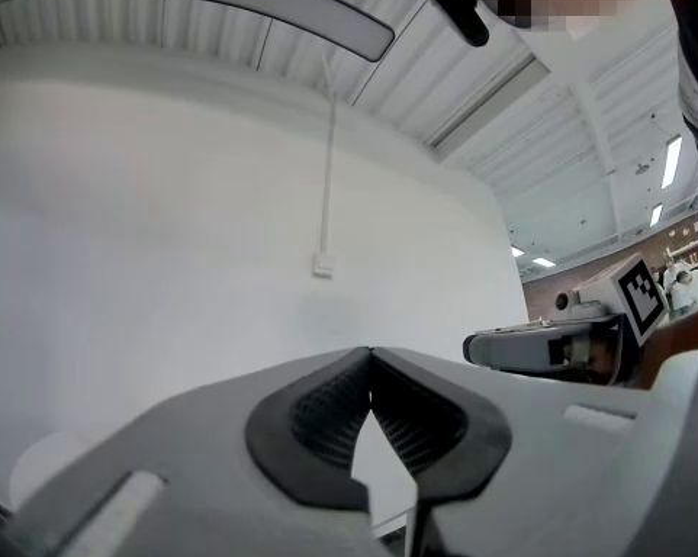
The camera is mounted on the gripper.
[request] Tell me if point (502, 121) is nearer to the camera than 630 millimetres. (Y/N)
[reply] N.
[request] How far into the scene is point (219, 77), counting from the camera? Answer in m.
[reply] 0.912 metres.
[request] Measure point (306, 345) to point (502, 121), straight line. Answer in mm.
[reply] 1965 millimetres.
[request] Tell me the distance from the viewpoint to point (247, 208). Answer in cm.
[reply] 86.7 centimetres.
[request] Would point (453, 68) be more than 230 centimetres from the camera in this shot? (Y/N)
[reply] N.
